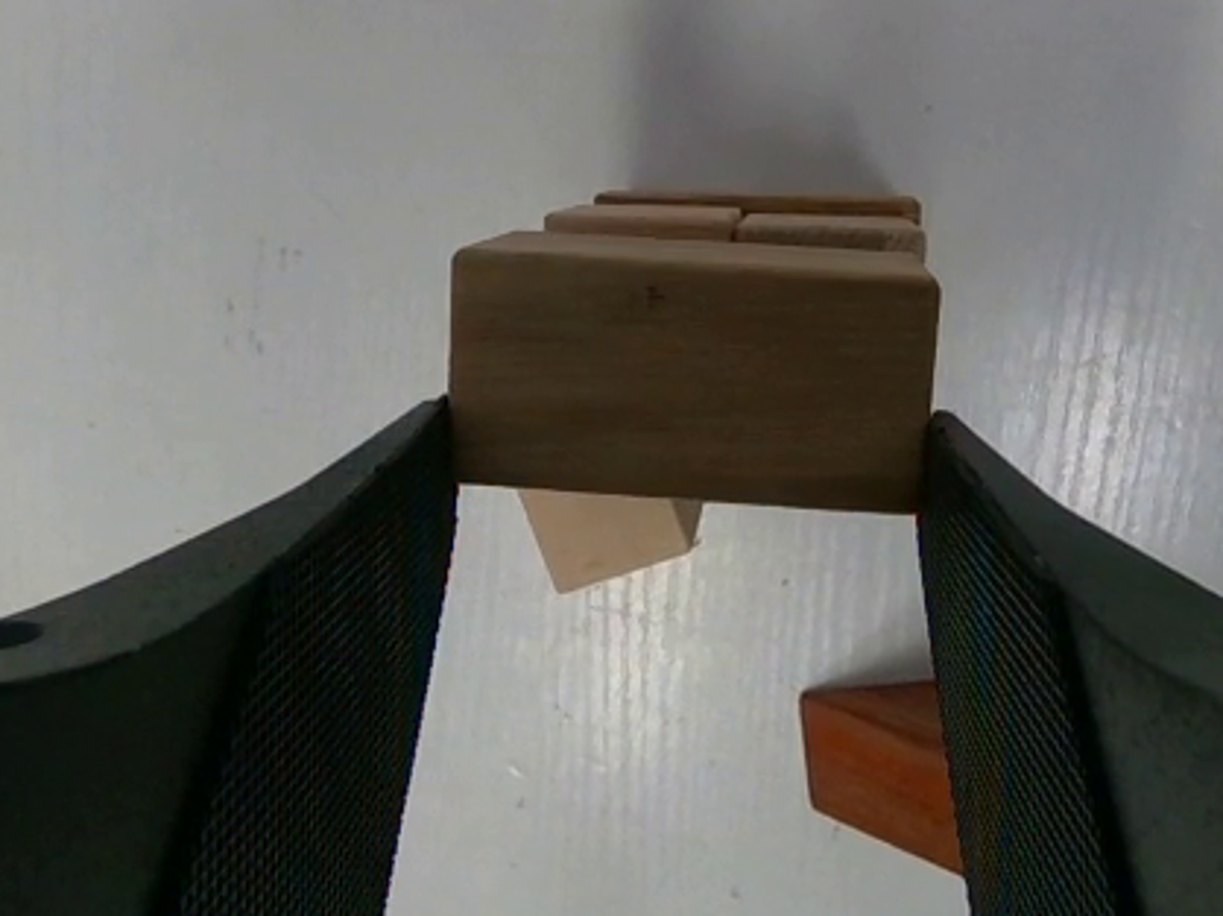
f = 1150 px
**How far is the brown wood block located at (630, 367) from where the picture was taken?**
13.8 cm

**How broad is the brown wood block located at (630, 367)?**
3.1 cm

**Roughly how long would you say the brown wood block located at (630, 367) is?**
5.8 cm

